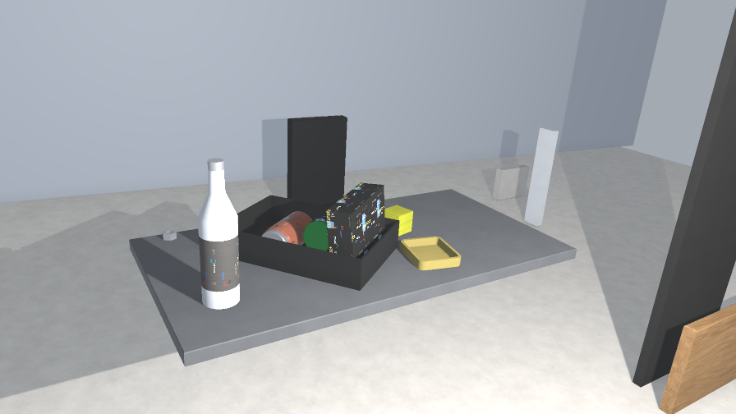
Can you tell me whether the tray at pixel column 430, row 253 or the bottle at pixel column 218, row 243 is closer to the camera? -> bottle
How far off is the box at pixel column 356, row 220 from whoever took this picture in cm? -> 122.0
how far between the box at pixel column 356, row 220 and the tray at pixel column 430, row 253
(Unit: cm) -> 28.3
Please identify which of point column 507, row 300 and point column 223, row 207 is nearest the camera. -> point column 223, row 207
If you measured from the camera, would point column 212, row 216 or point column 284, row 259 be closer? -> point column 212, row 216
Work out how far point column 338, row 321 is from the camera's viewpoint. (Unit: cm) -> 114.2
What's the distance from my viewpoint to point column 228, row 246 in cm? -> 108.0
How far is point column 228, row 246 from the bottle at pixel column 218, row 243 in cm? -> 2.1
